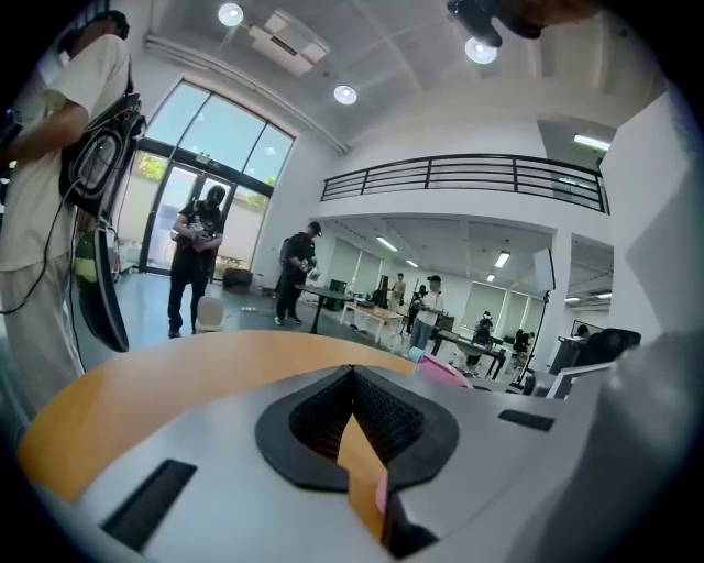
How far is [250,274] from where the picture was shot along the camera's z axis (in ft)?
10.58

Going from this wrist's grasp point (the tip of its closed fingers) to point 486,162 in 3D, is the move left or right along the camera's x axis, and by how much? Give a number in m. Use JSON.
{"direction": "right", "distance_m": 2.086}

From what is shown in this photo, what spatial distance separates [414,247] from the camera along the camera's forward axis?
4673 mm

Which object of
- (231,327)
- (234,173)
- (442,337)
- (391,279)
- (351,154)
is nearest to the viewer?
(231,327)

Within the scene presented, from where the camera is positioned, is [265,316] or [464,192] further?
[265,316]

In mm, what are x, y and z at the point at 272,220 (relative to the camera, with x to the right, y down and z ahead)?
(-1807, -1437, 3439)

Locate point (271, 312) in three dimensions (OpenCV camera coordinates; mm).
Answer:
(-1374, 502, 2652)

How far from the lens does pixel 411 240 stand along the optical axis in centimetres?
413.0

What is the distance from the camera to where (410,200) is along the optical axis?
2447mm

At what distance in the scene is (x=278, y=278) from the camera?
3.87 metres

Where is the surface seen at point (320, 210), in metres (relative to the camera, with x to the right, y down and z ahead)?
(-0.766, -1.800, 3.861)

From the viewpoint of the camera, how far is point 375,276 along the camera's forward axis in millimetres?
6453

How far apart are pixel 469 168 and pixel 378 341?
3.30 m

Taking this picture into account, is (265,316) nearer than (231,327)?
No

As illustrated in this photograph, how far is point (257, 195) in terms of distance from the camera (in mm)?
3238

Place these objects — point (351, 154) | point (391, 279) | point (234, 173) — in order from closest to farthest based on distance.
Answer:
point (234, 173) → point (351, 154) → point (391, 279)

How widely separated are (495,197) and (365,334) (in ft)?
10.36

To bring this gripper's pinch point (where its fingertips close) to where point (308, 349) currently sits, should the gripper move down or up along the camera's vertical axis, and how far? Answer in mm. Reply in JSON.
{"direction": "down", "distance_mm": 213}

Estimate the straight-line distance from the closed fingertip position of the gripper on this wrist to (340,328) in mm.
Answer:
3280

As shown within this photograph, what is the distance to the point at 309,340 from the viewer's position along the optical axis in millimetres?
716

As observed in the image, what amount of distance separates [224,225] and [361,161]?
134.71 inches

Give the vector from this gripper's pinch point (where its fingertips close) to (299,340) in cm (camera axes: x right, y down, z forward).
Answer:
(-23.3, 19.3, 57.1)

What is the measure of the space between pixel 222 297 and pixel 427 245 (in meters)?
4.72

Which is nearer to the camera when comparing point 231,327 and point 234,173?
point 231,327

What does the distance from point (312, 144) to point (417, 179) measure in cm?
293.8

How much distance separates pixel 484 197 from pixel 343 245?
13.150 ft

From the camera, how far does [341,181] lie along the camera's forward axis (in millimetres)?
3686
